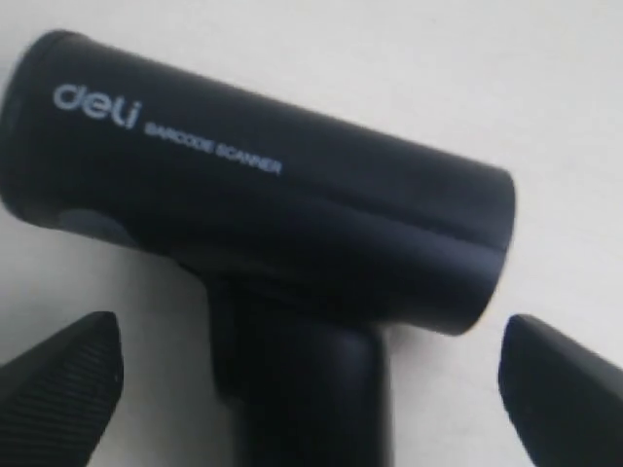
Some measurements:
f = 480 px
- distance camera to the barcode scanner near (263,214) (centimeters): 10.0
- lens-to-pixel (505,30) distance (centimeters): 17.5
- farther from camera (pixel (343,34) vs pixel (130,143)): pixel (343,34)
